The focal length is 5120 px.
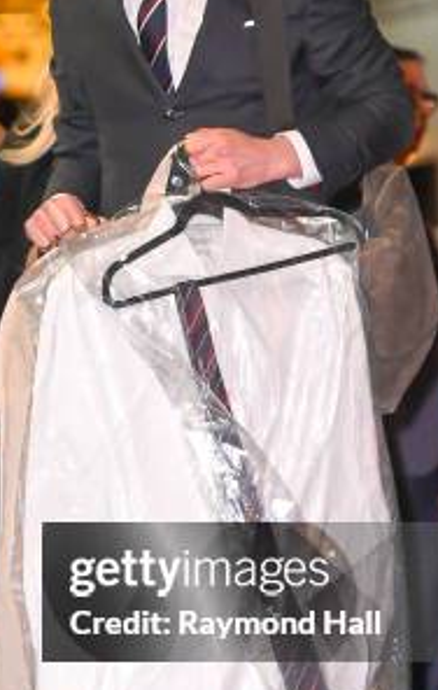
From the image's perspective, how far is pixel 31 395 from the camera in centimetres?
853

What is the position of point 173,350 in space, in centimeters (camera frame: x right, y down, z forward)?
(-7, 1, 831)

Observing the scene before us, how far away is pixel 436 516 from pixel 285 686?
16.0ft

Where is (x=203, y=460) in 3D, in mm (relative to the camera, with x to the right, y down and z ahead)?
(-24, 186, 8251)

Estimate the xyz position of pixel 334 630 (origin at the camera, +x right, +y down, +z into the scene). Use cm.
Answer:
(19, 47, 839)

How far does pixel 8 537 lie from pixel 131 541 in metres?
0.35

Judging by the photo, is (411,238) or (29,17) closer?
(411,238)

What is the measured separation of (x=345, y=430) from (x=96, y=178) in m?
1.15

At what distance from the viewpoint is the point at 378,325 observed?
856 cm

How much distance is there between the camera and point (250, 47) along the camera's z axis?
8.76 metres

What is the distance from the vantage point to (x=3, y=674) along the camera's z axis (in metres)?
8.58

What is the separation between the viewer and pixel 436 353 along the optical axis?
505 inches

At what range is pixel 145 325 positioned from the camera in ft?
27.4

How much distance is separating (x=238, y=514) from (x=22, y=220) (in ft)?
6.77

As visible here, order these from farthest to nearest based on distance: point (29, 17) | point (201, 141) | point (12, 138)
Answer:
point (29, 17) > point (12, 138) > point (201, 141)

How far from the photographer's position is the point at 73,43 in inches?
360

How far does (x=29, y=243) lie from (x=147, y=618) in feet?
6.74

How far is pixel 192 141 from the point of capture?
27.2 ft

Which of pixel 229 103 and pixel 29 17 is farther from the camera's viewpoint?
pixel 29 17

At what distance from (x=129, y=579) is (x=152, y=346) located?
15.1 inches

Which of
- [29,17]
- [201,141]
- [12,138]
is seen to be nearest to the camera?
[201,141]

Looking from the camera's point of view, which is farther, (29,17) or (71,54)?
(29,17)

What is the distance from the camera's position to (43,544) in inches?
331
